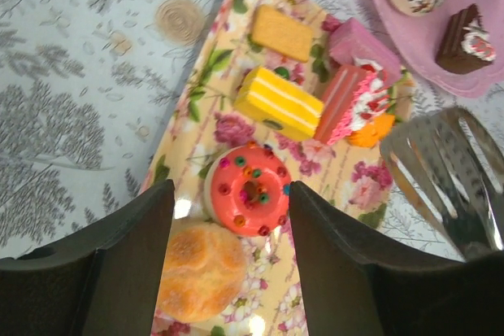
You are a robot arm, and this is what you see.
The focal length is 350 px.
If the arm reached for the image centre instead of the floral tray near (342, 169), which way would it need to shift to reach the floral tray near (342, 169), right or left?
Right
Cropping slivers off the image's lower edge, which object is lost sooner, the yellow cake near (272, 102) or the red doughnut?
The red doughnut
